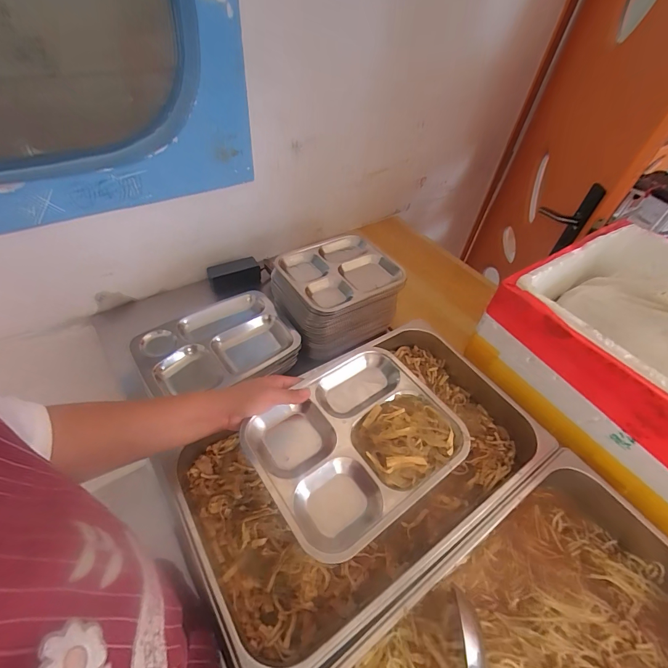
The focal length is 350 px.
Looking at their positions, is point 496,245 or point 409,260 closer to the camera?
point 409,260

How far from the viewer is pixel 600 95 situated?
97.9cm

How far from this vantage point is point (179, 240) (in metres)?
0.86

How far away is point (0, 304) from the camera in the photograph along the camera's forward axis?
0.78m

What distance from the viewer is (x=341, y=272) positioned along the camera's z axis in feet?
2.56

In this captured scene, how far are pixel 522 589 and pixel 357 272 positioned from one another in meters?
0.62

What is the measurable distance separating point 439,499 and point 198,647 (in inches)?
14.07

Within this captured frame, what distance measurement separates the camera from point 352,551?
14.25 inches

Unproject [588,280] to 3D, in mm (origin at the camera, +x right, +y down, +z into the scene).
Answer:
(546, -115, 762)

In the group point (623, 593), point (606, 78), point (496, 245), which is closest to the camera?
point (623, 593)

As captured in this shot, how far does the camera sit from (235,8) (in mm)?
597

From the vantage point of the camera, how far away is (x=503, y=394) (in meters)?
0.64

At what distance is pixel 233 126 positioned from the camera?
0.72m

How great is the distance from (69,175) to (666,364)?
104.3 centimetres

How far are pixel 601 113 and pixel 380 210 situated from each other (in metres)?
0.68

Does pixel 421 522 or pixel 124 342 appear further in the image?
pixel 124 342

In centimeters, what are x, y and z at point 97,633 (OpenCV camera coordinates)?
(-12.3, 15.6, 18.5)

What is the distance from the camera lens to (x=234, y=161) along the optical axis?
0.79 metres

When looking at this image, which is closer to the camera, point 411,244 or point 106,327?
point 106,327

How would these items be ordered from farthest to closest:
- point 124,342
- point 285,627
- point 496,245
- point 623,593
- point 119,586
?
point 496,245 → point 124,342 → point 623,593 → point 285,627 → point 119,586

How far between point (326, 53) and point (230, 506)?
26.95 inches

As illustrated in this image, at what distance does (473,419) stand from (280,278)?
0.47 m

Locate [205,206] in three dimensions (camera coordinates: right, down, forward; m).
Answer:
(-0.298, -0.297, 0.823)
